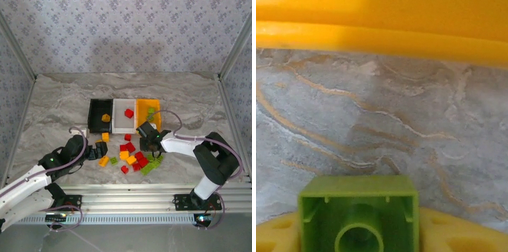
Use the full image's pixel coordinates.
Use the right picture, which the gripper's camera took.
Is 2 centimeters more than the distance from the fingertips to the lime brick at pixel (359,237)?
yes
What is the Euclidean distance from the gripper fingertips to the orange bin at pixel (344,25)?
Estimated at 0.065 meters.
